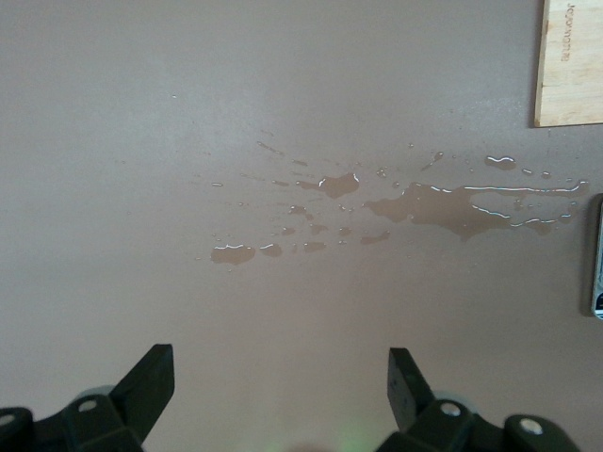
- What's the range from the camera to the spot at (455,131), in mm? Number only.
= 536
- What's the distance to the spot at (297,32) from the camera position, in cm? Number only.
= 51.3
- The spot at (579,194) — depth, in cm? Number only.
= 54.9
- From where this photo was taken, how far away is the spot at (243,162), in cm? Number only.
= 56.1
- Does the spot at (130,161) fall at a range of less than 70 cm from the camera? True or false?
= true
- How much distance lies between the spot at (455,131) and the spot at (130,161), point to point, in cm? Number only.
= 49.7
